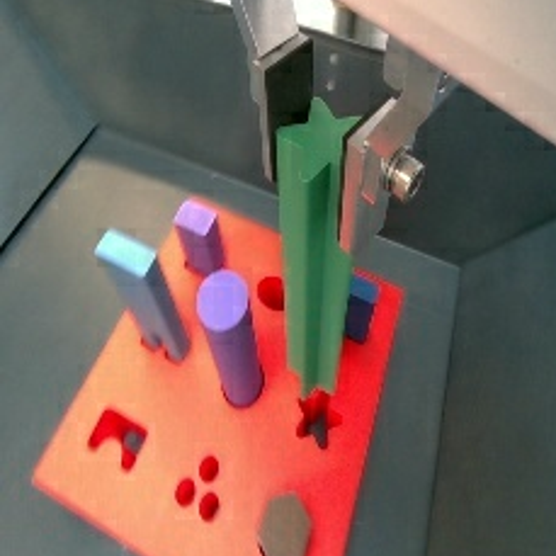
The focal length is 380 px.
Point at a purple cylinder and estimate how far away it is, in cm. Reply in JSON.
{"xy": [224, 309], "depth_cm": 23.0}
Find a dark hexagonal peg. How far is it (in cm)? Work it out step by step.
Position in the image: (285, 525)
Opposite edges: (258, 534), (309, 534)
Size in pixels = 309 - 258 = 51 px
Actual size ≈ 3.0 cm
Distance from the camera = focal length · actual size / size in pixels = 380 · 3.0 / 51 = 22.4 cm
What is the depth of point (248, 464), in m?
0.289
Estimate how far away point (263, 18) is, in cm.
12.3
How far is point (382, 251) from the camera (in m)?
0.436
